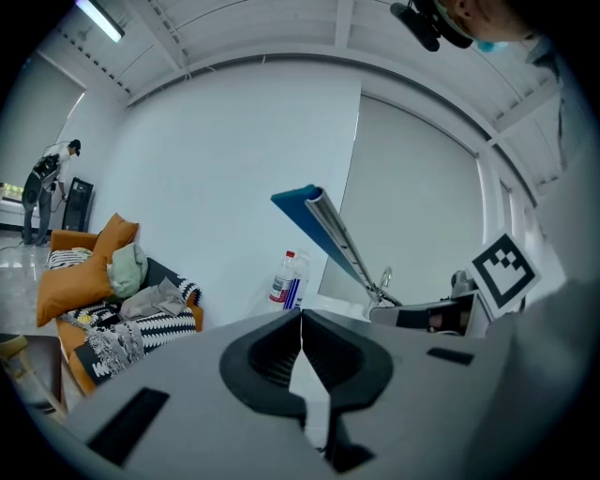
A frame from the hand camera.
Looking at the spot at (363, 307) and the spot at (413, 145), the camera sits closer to the spot at (363, 307).
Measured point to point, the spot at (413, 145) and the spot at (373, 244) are 968 mm apart.
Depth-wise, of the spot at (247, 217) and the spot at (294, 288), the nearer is the spot at (294, 288).
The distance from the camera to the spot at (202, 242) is 729 mm.
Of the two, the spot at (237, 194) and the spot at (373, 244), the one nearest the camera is the spot at (237, 194).
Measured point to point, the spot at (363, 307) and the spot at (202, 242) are 940 mm apart.
